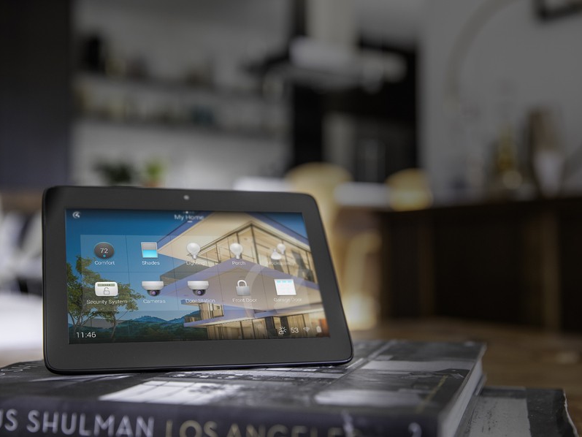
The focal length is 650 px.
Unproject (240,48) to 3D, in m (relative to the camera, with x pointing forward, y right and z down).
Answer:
(6.84, -0.53, -1.79)

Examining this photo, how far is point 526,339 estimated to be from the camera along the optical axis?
3.30 ft

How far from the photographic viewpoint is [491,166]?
96.9 inches

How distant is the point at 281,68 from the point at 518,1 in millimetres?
3031

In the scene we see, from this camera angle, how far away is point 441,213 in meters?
2.10

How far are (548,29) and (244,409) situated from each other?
2.39 m

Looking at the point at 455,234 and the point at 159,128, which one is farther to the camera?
the point at 159,128

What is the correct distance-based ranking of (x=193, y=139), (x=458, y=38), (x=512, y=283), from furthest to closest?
(x=193, y=139) > (x=458, y=38) > (x=512, y=283)

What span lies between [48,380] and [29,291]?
3.51 meters

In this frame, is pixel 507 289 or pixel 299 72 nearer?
pixel 507 289

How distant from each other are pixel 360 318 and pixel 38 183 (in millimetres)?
2781

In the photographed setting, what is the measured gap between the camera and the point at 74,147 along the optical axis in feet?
18.6

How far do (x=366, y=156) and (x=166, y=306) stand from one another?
7.37 m

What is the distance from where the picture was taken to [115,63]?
19.3ft

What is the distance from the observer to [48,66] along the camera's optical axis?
17.1 ft

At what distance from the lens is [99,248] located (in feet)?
1.60

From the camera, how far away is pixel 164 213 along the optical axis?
525 mm

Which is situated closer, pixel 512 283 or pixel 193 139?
pixel 512 283

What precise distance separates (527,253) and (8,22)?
463cm

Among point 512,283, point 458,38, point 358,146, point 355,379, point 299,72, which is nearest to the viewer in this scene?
point 355,379

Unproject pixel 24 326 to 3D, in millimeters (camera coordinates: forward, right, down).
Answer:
(1019, -419, 169)

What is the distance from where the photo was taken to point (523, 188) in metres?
2.22

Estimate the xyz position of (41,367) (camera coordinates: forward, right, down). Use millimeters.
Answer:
(463, -178, 107)
